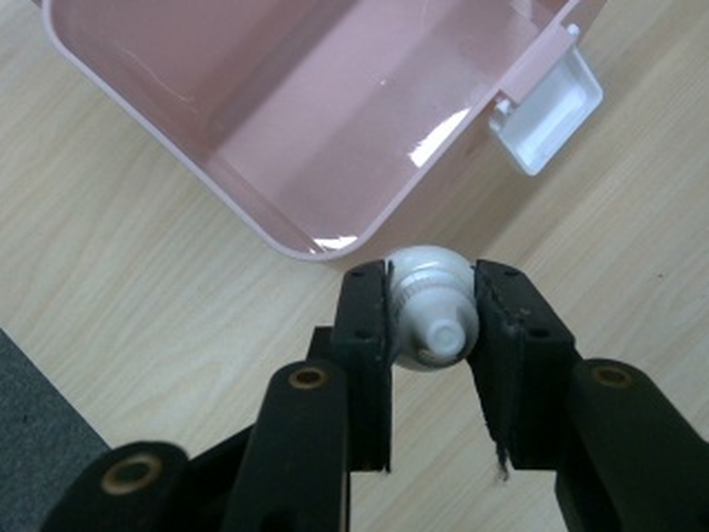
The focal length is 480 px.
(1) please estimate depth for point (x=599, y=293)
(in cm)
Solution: 27.1 centimetres
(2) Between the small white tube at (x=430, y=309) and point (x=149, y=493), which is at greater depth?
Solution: The small white tube at (x=430, y=309)
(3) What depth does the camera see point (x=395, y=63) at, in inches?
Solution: 11.7 inches
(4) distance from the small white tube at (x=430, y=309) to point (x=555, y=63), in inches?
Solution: 4.6 inches
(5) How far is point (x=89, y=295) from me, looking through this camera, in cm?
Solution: 31.1 centimetres
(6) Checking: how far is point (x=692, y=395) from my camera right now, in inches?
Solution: 10.3 inches
